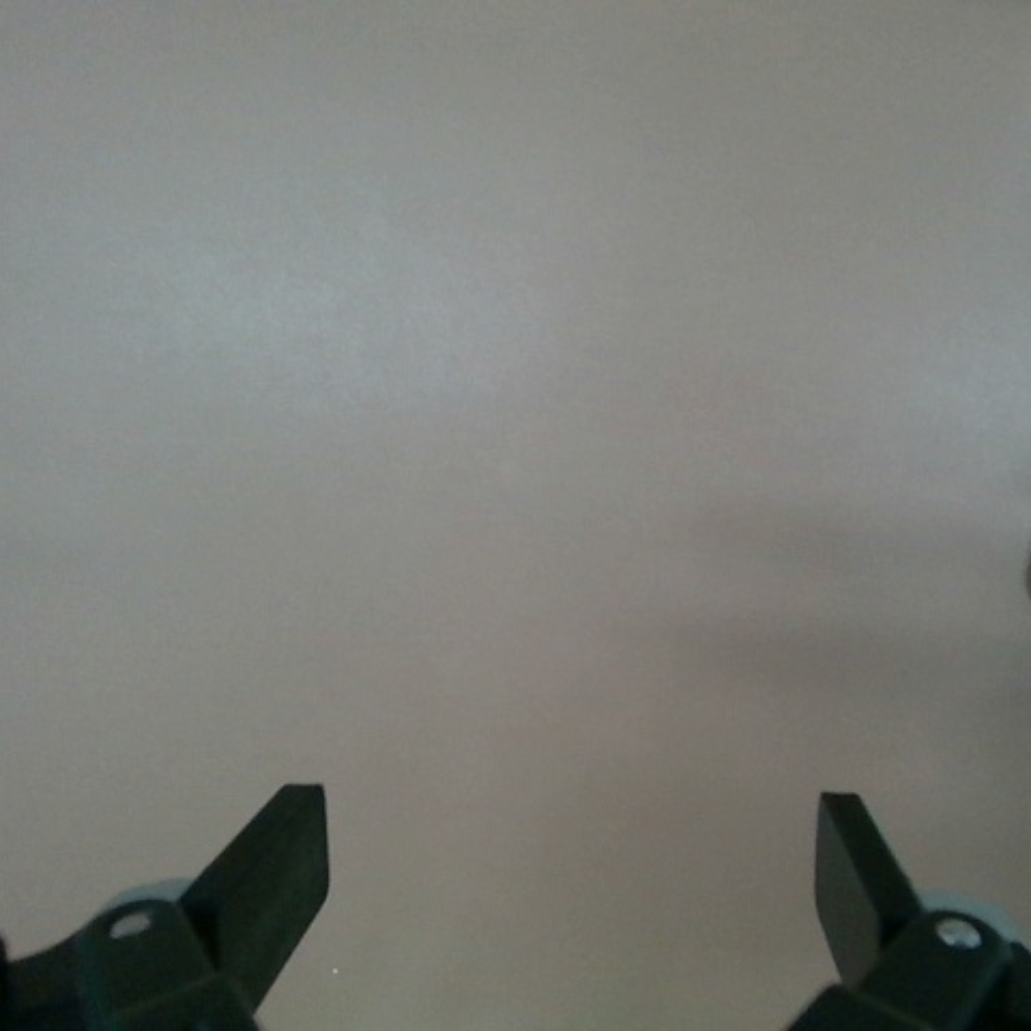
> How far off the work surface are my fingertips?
468 millimeters
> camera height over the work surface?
623 millimeters
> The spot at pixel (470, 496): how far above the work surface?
0 millimeters
